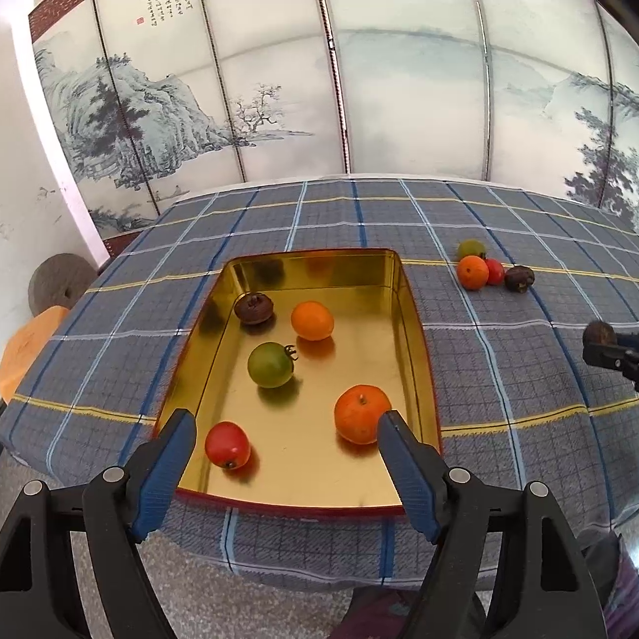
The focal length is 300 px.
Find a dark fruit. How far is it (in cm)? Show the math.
Pixel: (254, 308)
Edges: (233, 310), (273, 308)
Span in the image = √((273 - 233)² + (310 - 308)²) = 40 px
True span ≈ 4.0 cm
Depth = focal length · true span / span in the image = 300 · 4.0 / 40 = 30.0 cm
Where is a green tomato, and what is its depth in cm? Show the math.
Pixel: (270, 365)
Edges: (247, 362), (294, 369)
Span in the image = √((294 - 247)² + (369 - 362)²) = 48 px
True span ≈ 3.6 cm
Depth = focal length · true span / span in the image = 300 · 3.6 / 48 = 22.5 cm
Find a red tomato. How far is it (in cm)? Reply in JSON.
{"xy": [227, 445], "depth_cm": 18.4}
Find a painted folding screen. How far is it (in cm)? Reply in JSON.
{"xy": [333, 99], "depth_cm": 72.5}
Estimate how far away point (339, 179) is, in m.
0.589
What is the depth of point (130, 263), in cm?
47.0
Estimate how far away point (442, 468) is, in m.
0.069
